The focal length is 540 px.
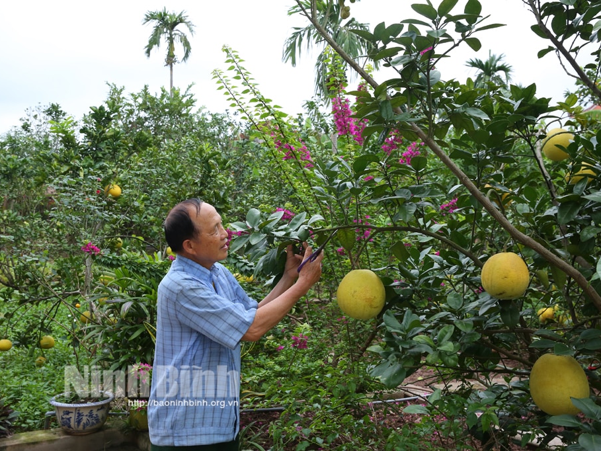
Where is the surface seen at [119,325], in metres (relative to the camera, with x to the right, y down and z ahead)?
(-1.10, 0.61, 3.26)

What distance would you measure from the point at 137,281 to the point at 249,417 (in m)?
1.08

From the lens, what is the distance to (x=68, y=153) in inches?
163

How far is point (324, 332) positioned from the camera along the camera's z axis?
9.11 ft

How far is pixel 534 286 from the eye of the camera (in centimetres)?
355

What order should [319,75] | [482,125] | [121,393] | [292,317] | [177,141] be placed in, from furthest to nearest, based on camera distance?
[319,75]
[177,141]
[121,393]
[292,317]
[482,125]

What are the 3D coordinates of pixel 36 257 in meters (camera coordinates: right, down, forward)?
(-1.99, 0.24, 4.07)

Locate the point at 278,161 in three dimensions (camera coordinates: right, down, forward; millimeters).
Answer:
(-123, -353, 2958)

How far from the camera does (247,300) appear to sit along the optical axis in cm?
200

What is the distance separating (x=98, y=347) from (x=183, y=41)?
19.3 metres

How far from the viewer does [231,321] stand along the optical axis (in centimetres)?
154

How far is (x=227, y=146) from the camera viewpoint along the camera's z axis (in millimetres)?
8041

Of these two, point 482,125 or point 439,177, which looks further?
point 439,177

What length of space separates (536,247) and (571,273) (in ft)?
0.34

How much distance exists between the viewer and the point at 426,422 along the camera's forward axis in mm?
1794

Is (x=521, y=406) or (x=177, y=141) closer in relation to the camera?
(x=521, y=406)

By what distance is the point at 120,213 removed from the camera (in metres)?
4.55

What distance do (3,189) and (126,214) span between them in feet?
9.67

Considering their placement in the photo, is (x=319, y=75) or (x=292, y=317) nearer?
(x=292, y=317)

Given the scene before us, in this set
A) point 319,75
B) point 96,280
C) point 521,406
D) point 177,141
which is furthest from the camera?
point 319,75

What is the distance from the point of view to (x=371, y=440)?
216 cm

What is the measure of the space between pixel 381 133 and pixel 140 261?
234 centimetres

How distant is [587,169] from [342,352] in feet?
4.68
